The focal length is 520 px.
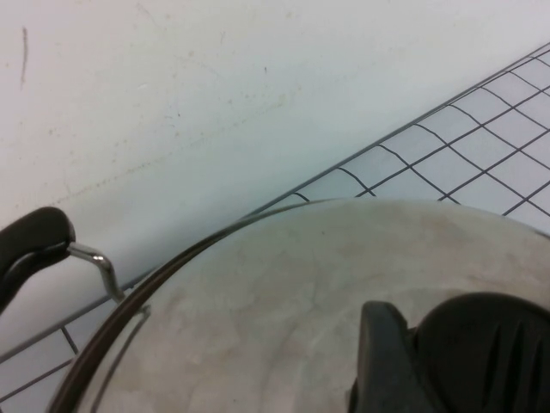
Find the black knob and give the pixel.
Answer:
(490, 343)

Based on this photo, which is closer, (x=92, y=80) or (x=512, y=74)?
(x=92, y=80)

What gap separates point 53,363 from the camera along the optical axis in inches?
13.88

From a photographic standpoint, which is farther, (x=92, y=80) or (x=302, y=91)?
(x=302, y=91)

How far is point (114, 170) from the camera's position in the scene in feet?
1.122

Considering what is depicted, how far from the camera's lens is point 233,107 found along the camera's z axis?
0.383 meters

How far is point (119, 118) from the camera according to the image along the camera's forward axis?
0.322 m

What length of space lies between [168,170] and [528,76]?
0.535 metres

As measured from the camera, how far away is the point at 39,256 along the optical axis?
0.629 feet

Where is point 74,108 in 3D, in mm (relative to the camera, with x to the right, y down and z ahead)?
(-113, -60, 299)

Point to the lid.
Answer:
(284, 292)

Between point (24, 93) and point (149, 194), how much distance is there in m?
0.122

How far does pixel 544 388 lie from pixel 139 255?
327 mm

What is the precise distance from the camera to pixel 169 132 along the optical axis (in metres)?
0.356

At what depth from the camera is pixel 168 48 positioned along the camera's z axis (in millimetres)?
316

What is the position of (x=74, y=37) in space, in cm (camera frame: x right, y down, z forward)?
(-10.4, -9.3, 27.5)

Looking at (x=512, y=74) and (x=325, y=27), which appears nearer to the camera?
(x=325, y=27)

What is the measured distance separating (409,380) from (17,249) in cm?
15.6

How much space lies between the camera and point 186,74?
336 mm

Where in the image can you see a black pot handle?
(30,246)
